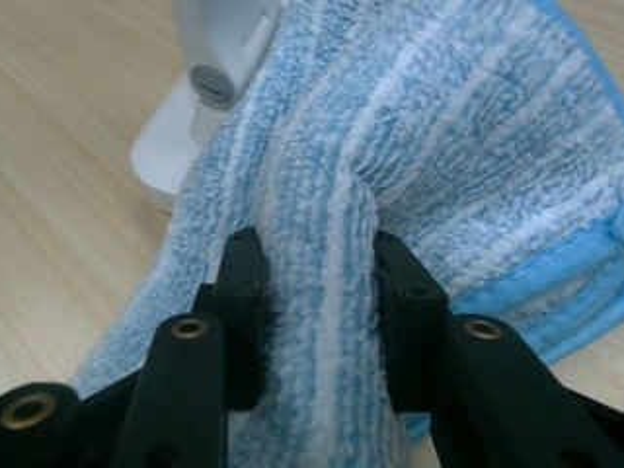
Which is further off, point (x=69, y=426) or point (x=82, y=125)? Answer: point (x=82, y=125)
distance camera the blue-and-white striped cloth at pixel (x=463, y=147)
In inches, please. Answer: 4.3
So how far is point (x=285, y=184) from point (x=69, y=426)? In inches, please. Answer: 2.2
Which of these two is further from the camera: point (x=67, y=330), point (x=285, y=184)? Answer: point (x=67, y=330)
Figure out the depth difference between point (x=57, y=131) and the closer point (x=26, y=305)
In inches, please. Answer: 1.3
Give the depth of point (x=404, y=357) relative to the camera. In inches, please. Answer: 2.7
